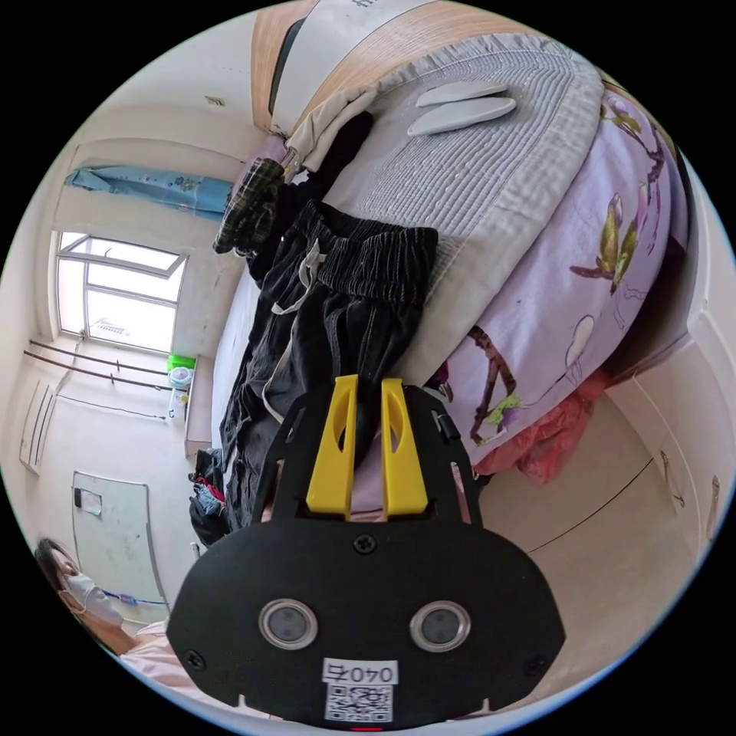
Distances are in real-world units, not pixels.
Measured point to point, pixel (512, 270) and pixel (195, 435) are 254.5 centimeters apart.
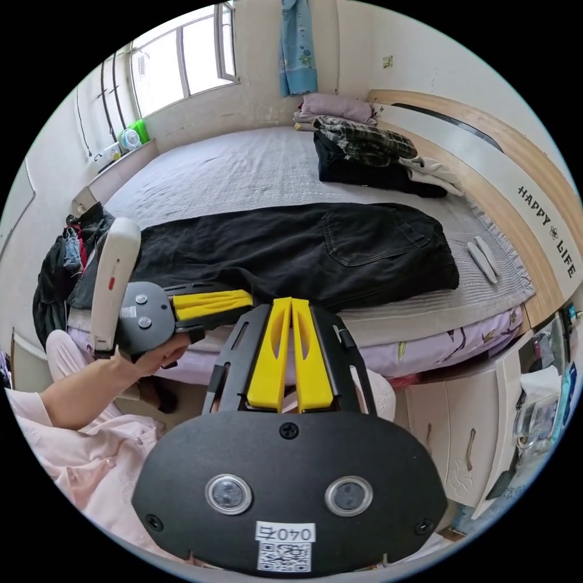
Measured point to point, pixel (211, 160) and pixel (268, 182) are 66.0 centimeters apart.
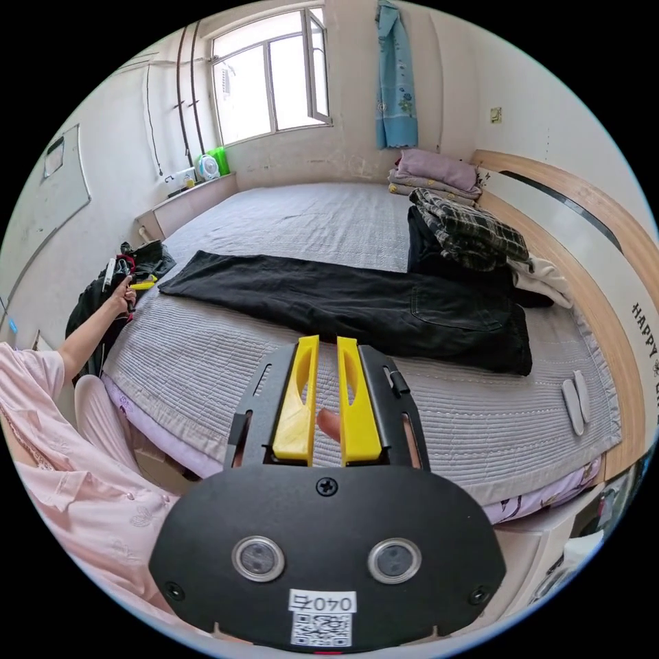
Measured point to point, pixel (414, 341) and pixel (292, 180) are 240.2 centimeters apart.
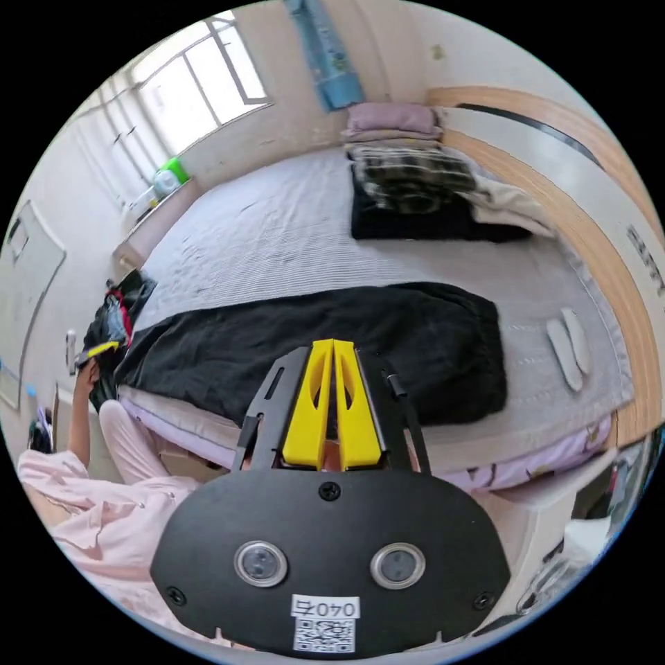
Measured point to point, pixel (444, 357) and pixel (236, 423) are 40.8 centimeters apart.
